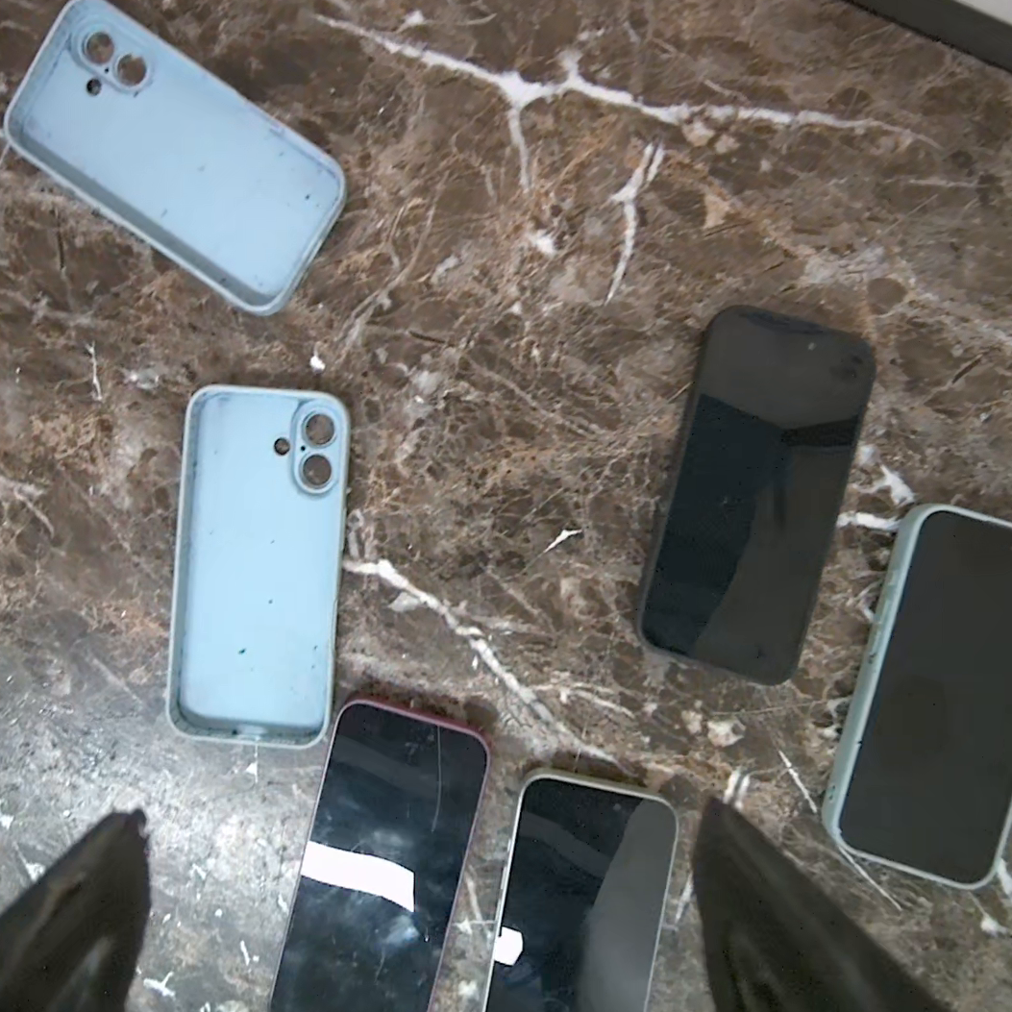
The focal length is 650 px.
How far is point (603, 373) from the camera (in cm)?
29.7
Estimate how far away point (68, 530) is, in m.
0.30
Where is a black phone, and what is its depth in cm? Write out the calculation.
Position in the image: (781, 375)
Edge pixels: (710, 664), (799, 319)
Span in pixels = √((799 - 710)² + (664 - 319)²) = 356 px
Physical span ≈ 14.8 cm
Distance = focal length × physical span / span in pixels = 650 × 14.8 / 356 = 27.0 cm
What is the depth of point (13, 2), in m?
0.30
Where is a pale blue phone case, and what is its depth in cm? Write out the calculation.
Position in the image: (257, 523)
Edge pixels: (176, 559), (340, 571)
Span in pixels = √((340 - 176)² + (571 - 559)²) = 164 px
Physical span ≈ 7.5 cm
Distance = focal length × physical span / span in pixels = 650 × 7.5 / 164 = 29.7 cm
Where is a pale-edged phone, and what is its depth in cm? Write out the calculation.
Position in the image: (954, 679)
Edge pixels: (902, 867), (1000, 520)
Span in pixels = √((1000 - 902)² + (867 - 520)²) = 361 px
Physical span ≈ 14.9 cm
Distance = focal length × physical span / span in pixels = 650 × 14.9 / 361 = 26.8 cm
